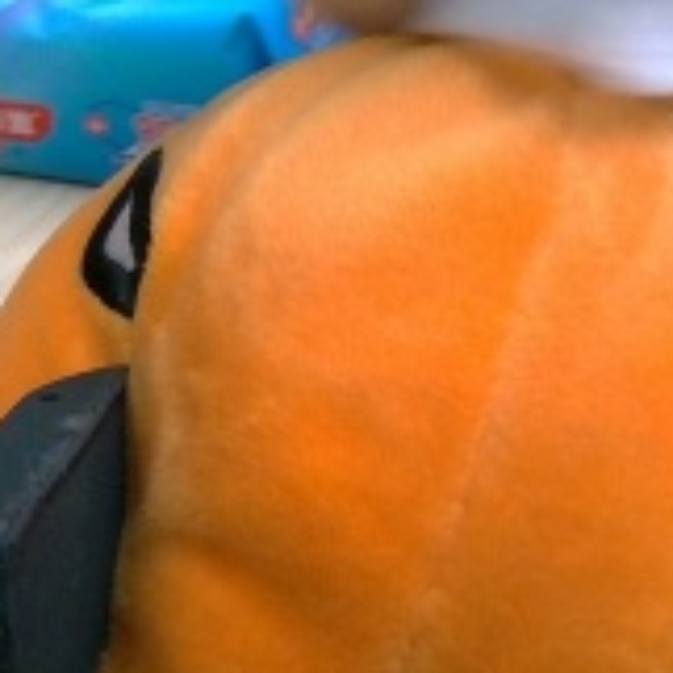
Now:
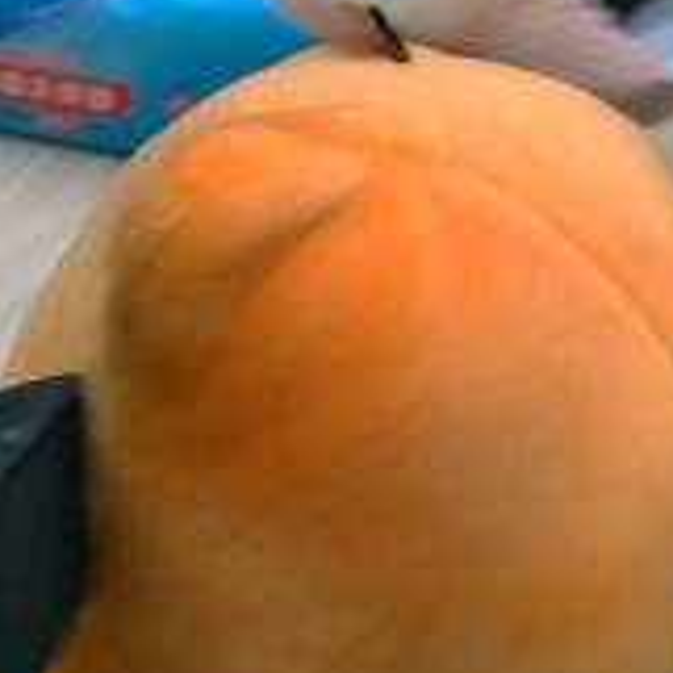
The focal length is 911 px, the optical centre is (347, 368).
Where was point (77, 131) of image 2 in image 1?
out of view
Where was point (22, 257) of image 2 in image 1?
out of view
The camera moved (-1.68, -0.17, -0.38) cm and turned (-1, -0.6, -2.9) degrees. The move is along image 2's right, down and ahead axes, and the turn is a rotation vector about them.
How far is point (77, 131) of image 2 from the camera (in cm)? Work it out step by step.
In image 1: out of view, so can't triangulate
Estimated depth ≈ 29.1 cm
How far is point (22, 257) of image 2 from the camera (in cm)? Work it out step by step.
In image 1: out of view, so can't triangulate
Estimated depth ≈ 26.1 cm
